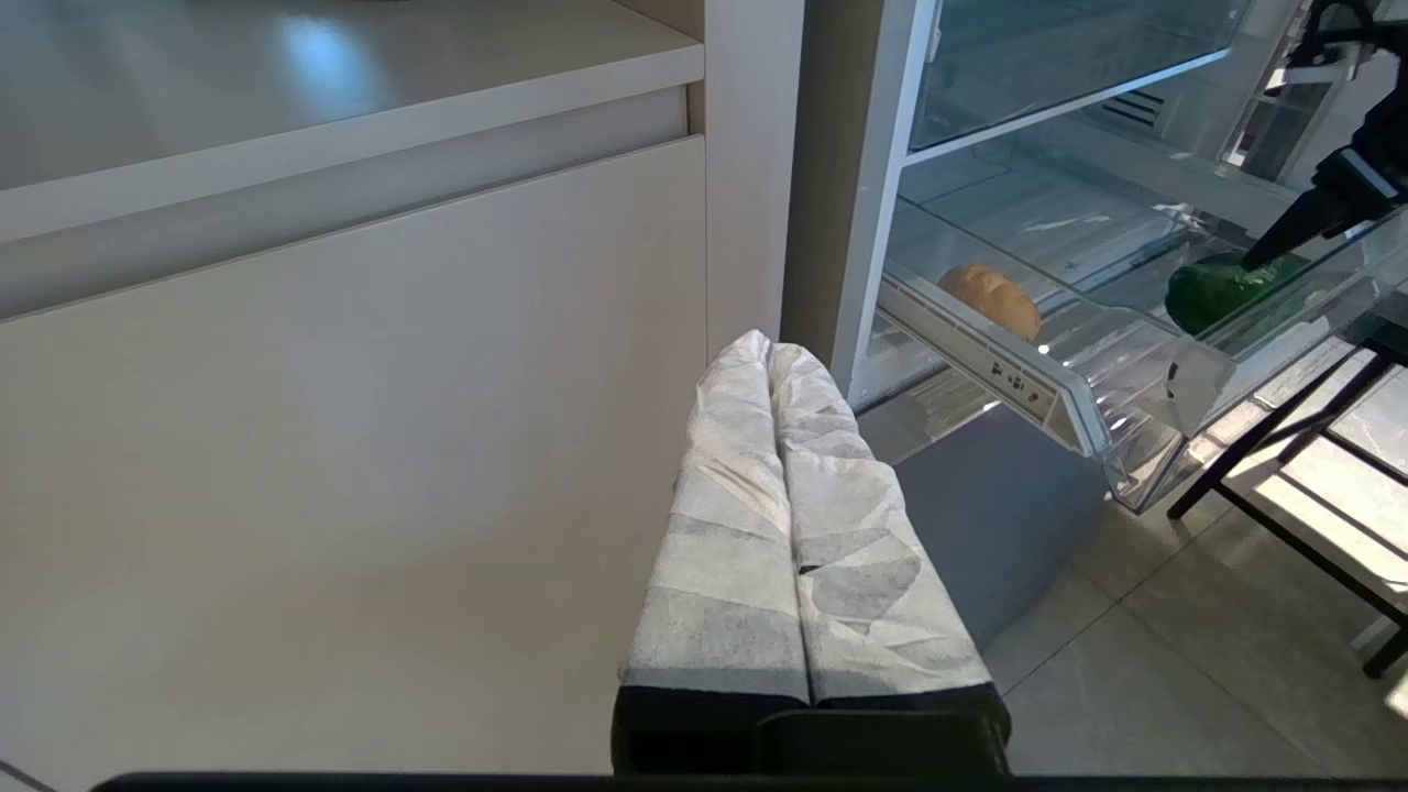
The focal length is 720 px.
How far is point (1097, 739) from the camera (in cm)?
124.1
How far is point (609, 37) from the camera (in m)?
0.389
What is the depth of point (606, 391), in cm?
49.9
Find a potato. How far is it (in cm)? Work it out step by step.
Position in the image: (975, 282)
Opposite edges: (954, 269), (1040, 325)
Apparent size = sqrt((1040 - 954)^2 + (325 - 269)^2) = 103 px
Physical size: about 8.3 cm
Depth = focal length * physical size / apparent size = 720 * 8.3 / 103 = 58.0 cm
